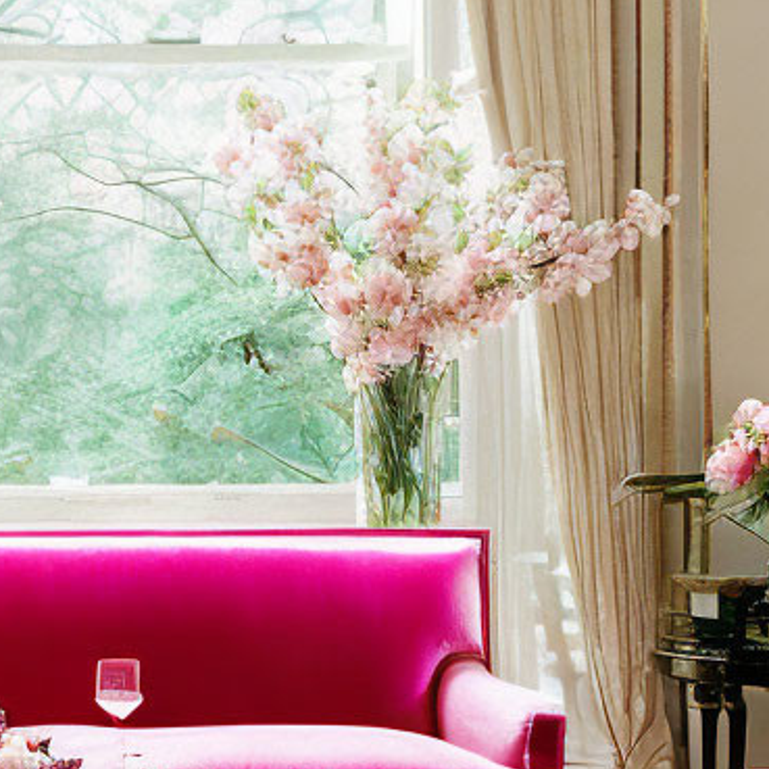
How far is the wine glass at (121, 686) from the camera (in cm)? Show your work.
Endpoints: (118, 658), (118, 722)
Physical size ≈ 9.6 cm
Apparent size = 722 − 658 = 64 px
Focal length ≈ 1780 px
Distance = focal length × physical size / apparent size = 1780 × 9.6 / 64 = 267.0 cm
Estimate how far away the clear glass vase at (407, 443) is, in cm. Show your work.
Endpoints: (415, 359), (415, 527)
Physical size ≈ 36.5 cm
Apparent size = 527 − 359 = 168 px
Distance = focal length × physical size / apparent size = 1780 × 36.5 / 168 = 386.7 cm
